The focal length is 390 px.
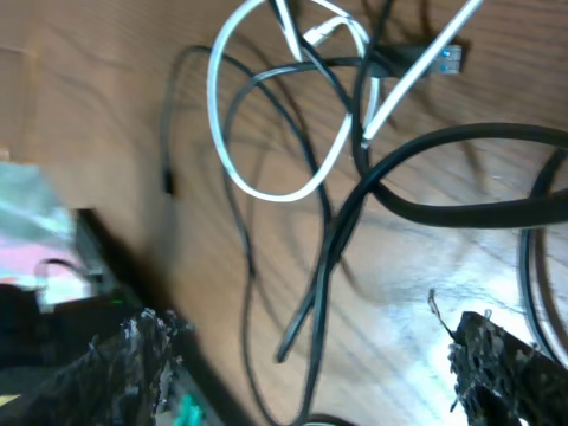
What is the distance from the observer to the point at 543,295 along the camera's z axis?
0.491ft

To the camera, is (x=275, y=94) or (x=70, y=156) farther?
(x=70, y=156)

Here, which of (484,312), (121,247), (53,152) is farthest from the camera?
(53,152)

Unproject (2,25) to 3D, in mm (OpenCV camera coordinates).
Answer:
(-482, -323, 674)

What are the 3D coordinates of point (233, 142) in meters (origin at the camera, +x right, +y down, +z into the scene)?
(-0.038, -0.054, 0.293)

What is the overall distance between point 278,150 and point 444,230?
0.12m

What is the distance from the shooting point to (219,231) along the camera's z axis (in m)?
0.31

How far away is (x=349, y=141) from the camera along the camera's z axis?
0.22 m

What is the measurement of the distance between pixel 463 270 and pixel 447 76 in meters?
0.09

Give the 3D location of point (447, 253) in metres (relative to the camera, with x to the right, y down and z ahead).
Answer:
(0.077, 0.019, 0.178)

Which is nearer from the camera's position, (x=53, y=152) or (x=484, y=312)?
(x=484, y=312)

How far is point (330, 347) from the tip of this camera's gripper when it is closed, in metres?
0.15

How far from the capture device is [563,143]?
139 millimetres

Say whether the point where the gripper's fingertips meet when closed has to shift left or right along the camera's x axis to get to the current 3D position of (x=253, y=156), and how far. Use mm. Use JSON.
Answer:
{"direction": "left", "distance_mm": 25}

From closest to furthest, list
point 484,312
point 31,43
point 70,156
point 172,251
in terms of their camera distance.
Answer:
point 484,312 → point 172,251 → point 70,156 → point 31,43

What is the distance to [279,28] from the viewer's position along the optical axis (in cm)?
25.1

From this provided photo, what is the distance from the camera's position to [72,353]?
344 mm

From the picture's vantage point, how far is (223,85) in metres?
0.30

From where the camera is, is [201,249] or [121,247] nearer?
[201,249]

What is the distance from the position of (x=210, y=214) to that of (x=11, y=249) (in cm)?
75.0

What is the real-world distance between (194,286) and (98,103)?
29.3 centimetres

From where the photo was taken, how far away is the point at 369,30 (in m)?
0.20

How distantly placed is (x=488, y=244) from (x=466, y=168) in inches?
1.37

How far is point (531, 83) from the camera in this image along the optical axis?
149 mm

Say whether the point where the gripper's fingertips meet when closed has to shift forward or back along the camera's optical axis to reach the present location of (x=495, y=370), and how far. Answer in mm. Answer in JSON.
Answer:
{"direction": "back", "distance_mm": 24}

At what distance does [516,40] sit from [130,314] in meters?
0.38

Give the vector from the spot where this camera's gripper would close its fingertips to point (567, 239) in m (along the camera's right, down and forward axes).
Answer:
(0.106, -0.024, 0.048)
